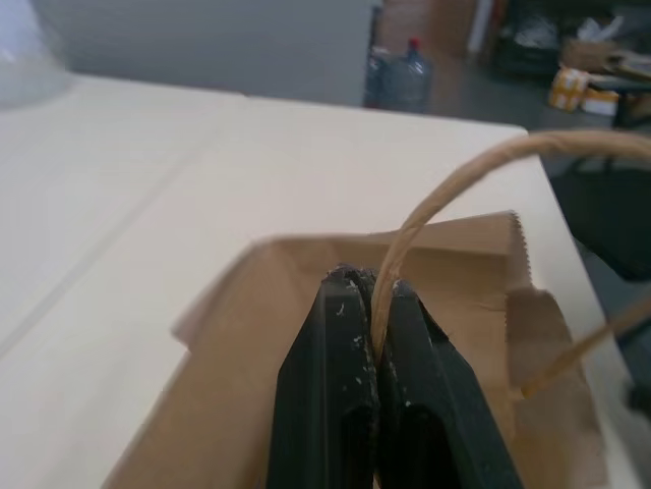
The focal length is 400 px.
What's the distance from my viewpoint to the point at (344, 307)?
0.072 meters.

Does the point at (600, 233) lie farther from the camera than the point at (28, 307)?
Yes.

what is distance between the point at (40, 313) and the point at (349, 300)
0.288 meters.

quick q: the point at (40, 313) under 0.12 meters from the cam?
No.

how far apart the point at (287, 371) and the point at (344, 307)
0.015 meters.

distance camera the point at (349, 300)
0.074 meters.

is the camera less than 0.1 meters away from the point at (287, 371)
Yes.

